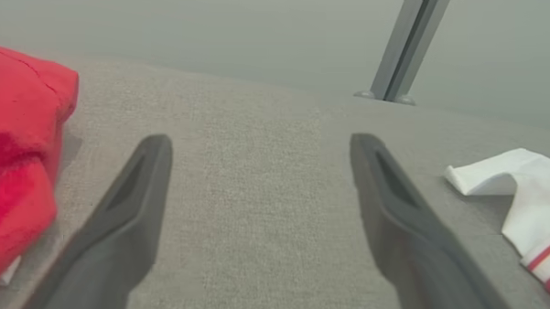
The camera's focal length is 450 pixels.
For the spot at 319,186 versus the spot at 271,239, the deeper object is the spot at 319,186.
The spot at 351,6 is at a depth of 25.6 inches.
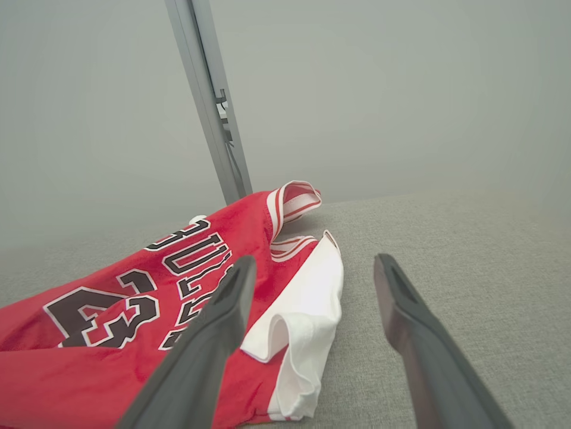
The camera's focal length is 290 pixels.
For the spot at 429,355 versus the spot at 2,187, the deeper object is the spot at 2,187.
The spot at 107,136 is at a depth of 25.5 inches.
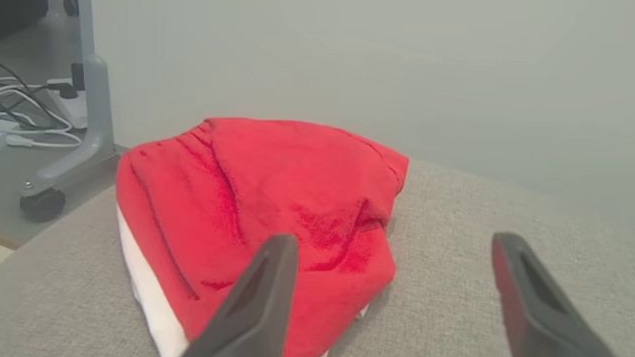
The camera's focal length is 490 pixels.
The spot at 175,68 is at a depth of 32.9 inches.
